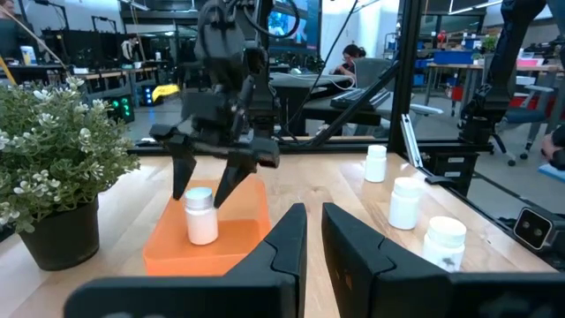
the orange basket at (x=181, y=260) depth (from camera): 10.9 in
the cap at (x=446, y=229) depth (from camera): 12.2 in
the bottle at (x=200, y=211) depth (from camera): 14.8 in
